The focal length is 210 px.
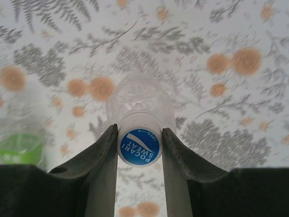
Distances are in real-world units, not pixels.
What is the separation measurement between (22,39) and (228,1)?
303 mm

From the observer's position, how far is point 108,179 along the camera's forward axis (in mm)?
104

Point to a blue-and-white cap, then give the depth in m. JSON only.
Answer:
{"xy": [140, 146], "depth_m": 0.131}

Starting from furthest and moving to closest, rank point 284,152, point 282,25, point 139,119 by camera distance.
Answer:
1. point 284,152
2. point 282,25
3. point 139,119

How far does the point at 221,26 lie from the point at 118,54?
0.487ft

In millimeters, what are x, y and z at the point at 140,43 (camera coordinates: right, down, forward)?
(-5, -94, 305)

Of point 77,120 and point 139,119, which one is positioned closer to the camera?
point 139,119

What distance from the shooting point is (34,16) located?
30.5cm

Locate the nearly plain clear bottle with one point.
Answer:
(140, 99)

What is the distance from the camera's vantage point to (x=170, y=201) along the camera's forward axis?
110 mm

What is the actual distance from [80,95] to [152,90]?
12.3 cm

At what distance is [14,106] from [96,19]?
201 millimetres

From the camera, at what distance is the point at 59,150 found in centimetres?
37.3

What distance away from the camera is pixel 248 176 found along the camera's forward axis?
0.119 feet

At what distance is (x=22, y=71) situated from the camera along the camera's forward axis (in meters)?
0.332

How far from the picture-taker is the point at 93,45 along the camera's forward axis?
0.311 meters

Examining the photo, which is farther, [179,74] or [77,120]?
[77,120]

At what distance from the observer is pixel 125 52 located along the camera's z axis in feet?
1.020

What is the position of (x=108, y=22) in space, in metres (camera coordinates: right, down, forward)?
(-0.051, -0.123, 0.299)
